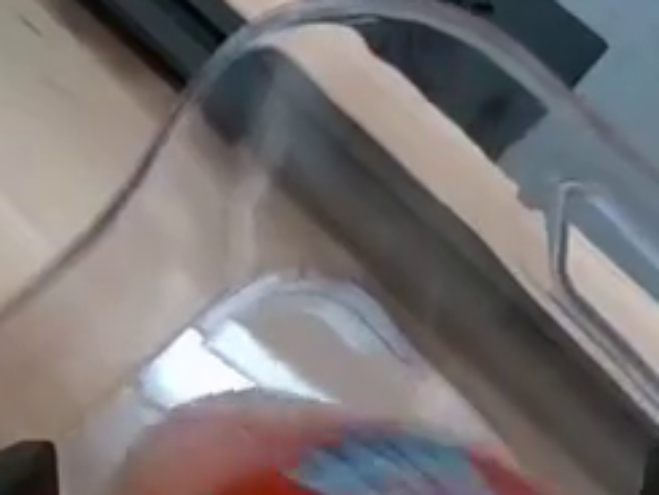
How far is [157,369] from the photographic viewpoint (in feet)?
0.693

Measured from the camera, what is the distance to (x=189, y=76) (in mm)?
224

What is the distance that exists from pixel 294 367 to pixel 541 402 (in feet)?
0.201

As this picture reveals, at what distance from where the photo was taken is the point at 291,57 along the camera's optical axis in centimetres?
22.1

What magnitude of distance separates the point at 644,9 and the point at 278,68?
3.857 ft

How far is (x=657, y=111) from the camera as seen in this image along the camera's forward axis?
1235mm

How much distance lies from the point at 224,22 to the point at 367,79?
0.124 ft

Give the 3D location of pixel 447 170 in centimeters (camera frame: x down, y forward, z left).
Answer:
(-1.8, 21.9, -2.8)

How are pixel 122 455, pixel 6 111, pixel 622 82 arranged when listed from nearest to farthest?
pixel 122 455 → pixel 6 111 → pixel 622 82

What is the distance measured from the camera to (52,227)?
0.218 m

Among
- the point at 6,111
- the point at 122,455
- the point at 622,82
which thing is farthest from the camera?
the point at 622,82

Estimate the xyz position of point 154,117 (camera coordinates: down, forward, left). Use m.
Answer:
(-0.033, 0.229, 0.046)

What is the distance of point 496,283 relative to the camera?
216 mm

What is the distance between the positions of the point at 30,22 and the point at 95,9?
0.017 m

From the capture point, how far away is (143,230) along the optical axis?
0.221m

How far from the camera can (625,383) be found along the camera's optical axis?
21.0cm

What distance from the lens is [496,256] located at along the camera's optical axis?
0.215m

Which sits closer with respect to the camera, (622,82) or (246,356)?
(246,356)

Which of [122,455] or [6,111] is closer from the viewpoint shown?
[122,455]

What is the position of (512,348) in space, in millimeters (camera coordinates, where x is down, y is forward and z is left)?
(25, 217, -44)

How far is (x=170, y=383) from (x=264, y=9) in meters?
0.096

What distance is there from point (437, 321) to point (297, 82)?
6.9 centimetres
